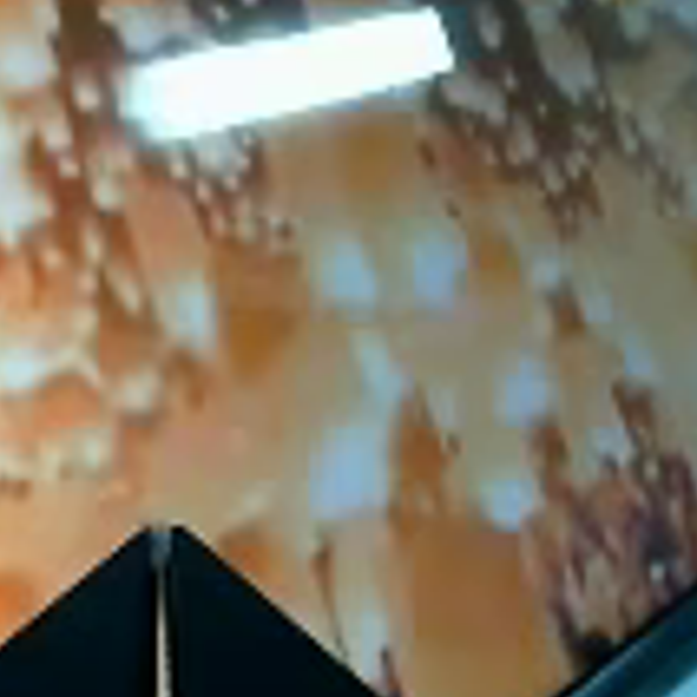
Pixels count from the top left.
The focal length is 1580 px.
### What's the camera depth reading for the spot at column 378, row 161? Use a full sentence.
Along the camera's viewing axis, the spot at column 378, row 161 is 72 centimetres out.

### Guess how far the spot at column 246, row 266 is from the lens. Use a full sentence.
The camera sees the spot at column 246, row 266 at a depth of 64 centimetres.

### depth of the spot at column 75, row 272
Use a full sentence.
The camera is separated from the spot at column 75, row 272 by 57 centimetres.

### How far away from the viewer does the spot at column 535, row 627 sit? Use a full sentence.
Looking through the camera, the spot at column 535, row 627 is about 76 centimetres away.

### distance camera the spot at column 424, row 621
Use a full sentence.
The z-distance from the camera to the spot at column 424, row 621 is 70 centimetres.

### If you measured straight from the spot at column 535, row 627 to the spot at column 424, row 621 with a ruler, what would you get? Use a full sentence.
The actual distance between the spot at column 535, row 627 and the spot at column 424, row 621 is close to 9 centimetres.

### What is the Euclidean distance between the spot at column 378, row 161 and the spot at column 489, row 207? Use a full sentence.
The distance from the spot at column 378, row 161 to the spot at column 489, row 207 is 8 centimetres.

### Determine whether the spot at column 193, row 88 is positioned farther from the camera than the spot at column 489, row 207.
No.

